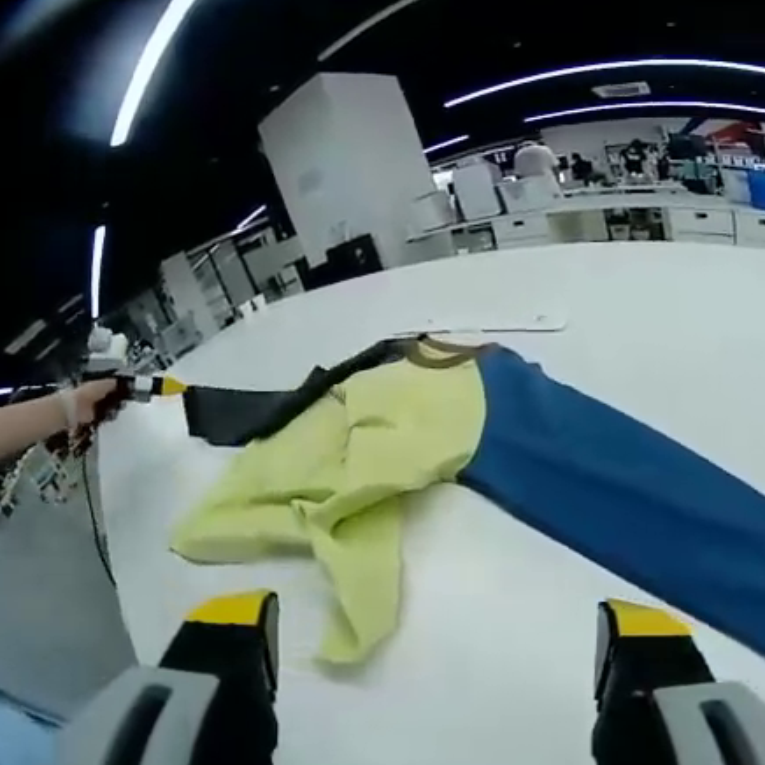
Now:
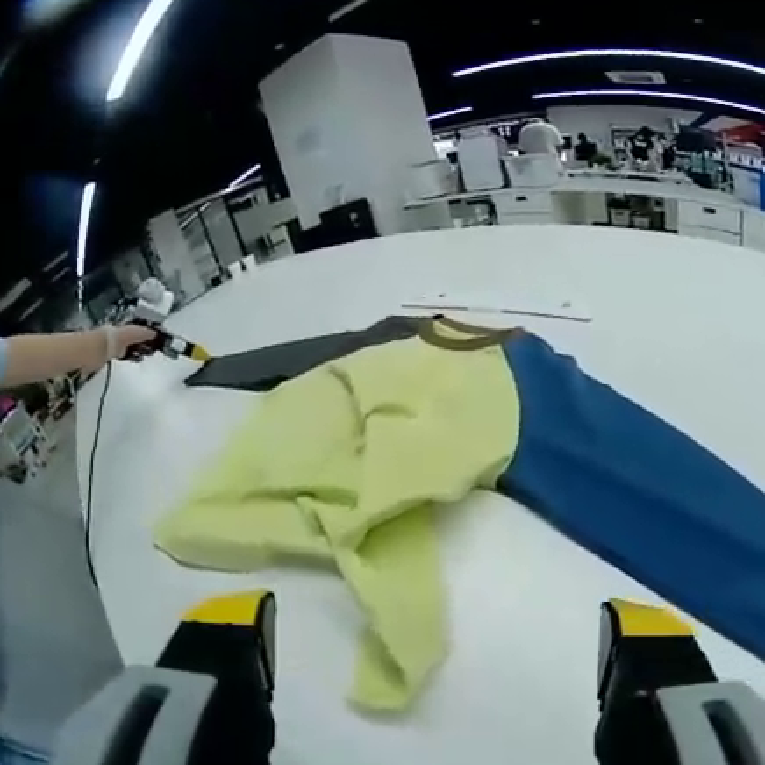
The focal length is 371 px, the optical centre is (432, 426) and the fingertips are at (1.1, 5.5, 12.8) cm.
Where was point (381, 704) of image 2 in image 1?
[338, 659]
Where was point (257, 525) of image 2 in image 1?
[256, 524]
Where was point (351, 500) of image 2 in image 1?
[331, 495]
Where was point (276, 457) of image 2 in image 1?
[275, 467]
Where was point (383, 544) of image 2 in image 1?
[354, 529]
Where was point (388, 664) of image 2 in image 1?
[348, 628]
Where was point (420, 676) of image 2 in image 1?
[373, 640]
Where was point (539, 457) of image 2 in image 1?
[500, 453]
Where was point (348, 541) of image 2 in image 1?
[320, 520]
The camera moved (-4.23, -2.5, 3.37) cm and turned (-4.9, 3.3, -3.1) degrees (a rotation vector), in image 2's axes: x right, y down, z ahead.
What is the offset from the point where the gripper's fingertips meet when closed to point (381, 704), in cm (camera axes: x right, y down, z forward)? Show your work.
Same point in image 1: (338, 659)
Lens distortion: too large to triangulate
Estimated depth: about 14.6 cm
Right of the camera: about -2.5 cm
Down from the camera: about 13.9 cm
From the fingertips = (right, down, depth) - fingertips = (-2.5, 13.9, 14.6) - (1.1, 5.5, 12.8) = (-3.6, 8.4, 1.8) cm
Would the fingertips close on that exact spot? no
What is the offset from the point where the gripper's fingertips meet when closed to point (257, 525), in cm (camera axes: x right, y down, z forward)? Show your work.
Same point in image 1: (256, 524)
Lens distortion: noticeable, but triangulation still works here
Corrected for the turn = (256, 524) rotated by (4.9, -3.3, 3.1) degrees = (228, 483)
Disparity in y = 483 - 525 = -42 px
Pixels from centre = 483 - 426 = 57 px
Depth = (focal length * move down - pixels from centre * move ahead) / disparity = (371 * (-2.5) - 57 * 3.37) / (-42) = (-927.5 - 192.09) / (-42) = -1119.59 / (-42) = 26.7 cm
Right of the camera: about -14.1 cm
Down from the camera: about 8.0 cm
From the fingertips = (right, down, depth) - fingertips = (-14.1, 8.0, 26.7) - (1.1, 5.5, 12.8) = (-15.2, 2.5, 13.9) cm
Would the fingertips close on that exact spot? no
